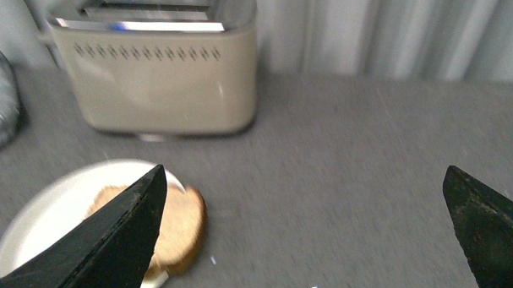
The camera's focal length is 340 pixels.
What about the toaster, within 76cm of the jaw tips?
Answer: yes
